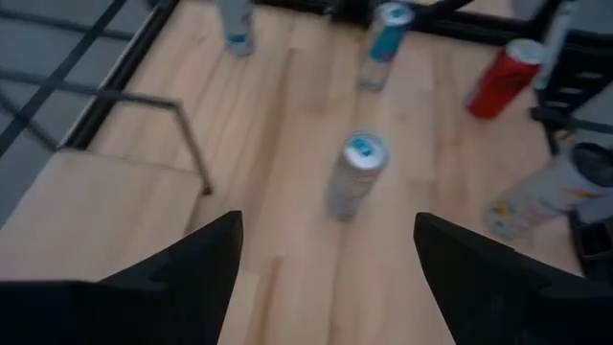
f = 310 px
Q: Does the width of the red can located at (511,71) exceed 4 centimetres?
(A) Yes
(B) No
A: A
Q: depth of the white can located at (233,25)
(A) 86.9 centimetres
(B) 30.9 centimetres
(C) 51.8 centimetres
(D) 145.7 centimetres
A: C
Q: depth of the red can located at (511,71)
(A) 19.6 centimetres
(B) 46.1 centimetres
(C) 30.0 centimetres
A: B
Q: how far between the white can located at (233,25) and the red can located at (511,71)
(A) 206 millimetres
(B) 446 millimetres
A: B
